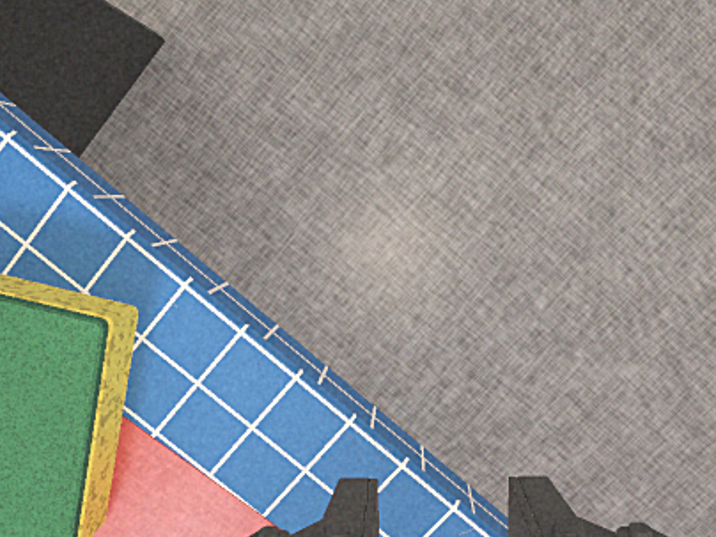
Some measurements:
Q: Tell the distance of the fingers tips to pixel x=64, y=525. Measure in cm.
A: 15.7 cm
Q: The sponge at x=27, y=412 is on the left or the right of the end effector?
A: left
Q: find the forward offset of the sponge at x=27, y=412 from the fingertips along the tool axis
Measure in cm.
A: 5.6 cm
